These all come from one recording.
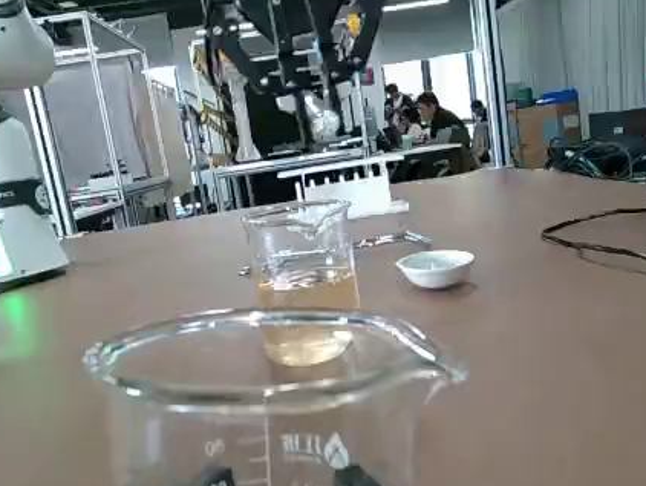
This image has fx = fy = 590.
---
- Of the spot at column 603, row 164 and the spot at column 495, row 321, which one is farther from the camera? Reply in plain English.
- For the spot at column 495, row 321 versus the spot at column 603, row 164, the deeper object is the spot at column 603, row 164.
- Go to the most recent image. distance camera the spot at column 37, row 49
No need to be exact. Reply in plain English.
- The spot at column 37, row 49 has a depth from the camera of 35 in.
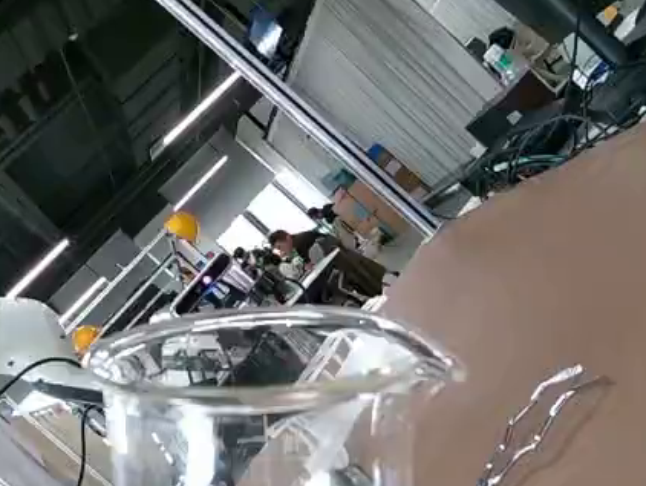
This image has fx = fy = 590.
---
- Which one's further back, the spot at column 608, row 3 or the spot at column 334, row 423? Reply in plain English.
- Between the spot at column 608, row 3 and the spot at column 334, row 423, the one lying at greater depth is the spot at column 608, row 3.
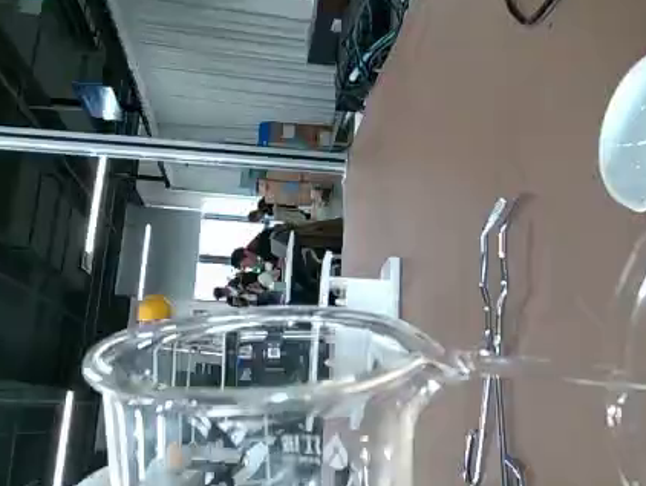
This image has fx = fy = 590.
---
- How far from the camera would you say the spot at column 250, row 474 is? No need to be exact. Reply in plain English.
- The distance between the lens and the spot at column 250, row 474 is 4 in.
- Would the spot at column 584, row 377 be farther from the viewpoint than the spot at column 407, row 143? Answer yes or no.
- No
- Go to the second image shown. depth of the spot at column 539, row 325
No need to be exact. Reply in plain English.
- The photo places the spot at column 539, row 325 at a depth of 22 in.
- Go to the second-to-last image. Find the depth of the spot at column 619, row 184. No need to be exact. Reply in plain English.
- The z-distance from the camera to the spot at column 619, row 184 is 26 in.
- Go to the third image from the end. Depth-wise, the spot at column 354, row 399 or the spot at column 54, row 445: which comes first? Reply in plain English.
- Of the spot at column 354, row 399 and the spot at column 54, row 445, the camera is closer to the spot at column 354, row 399.
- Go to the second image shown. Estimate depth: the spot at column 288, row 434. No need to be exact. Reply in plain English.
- The range from the camera to the spot at column 288, row 434 is 4 in.
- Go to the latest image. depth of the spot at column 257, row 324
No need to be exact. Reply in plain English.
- From where the picture was taken, the spot at column 257, row 324 is about 6 in away.
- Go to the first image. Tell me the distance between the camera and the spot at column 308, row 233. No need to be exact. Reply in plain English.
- From the lens, the spot at column 308, row 233 is about 15 in away.
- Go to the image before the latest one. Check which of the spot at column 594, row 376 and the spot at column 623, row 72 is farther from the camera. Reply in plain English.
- Given the spot at column 594, row 376 and the spot at column 623, row 72, the farther one from the lens is the spot at column 623, row 72.
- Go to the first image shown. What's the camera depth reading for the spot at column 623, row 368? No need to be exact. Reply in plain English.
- Seen from the camera, the spot at column 623, row 368 lies at a depth of 13 in.
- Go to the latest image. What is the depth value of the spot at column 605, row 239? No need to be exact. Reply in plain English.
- The distance from the camera to the spot at column 605, row 239 is 12 in.
